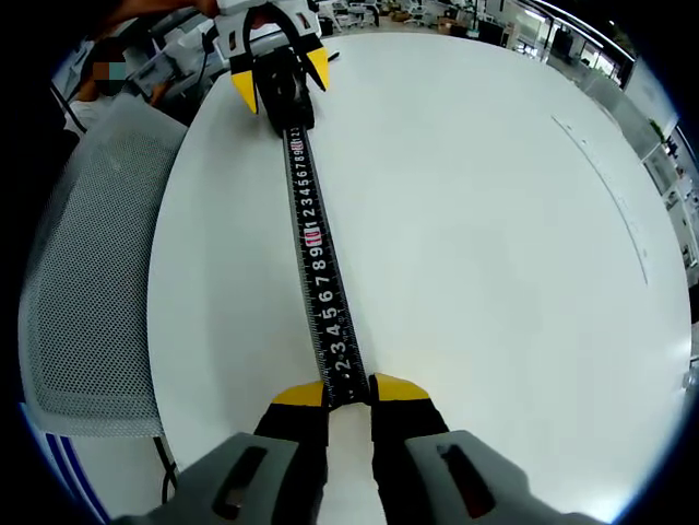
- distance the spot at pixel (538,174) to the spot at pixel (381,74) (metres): 0.242
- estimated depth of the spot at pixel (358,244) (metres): 0.154
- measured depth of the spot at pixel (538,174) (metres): 0.164
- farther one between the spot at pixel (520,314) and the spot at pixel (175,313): spot at pixel (175,313)
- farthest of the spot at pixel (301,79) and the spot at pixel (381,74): spot at pixel (381,74)
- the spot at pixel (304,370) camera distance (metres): 0.131
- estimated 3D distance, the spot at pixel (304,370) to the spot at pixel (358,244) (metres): 0.089
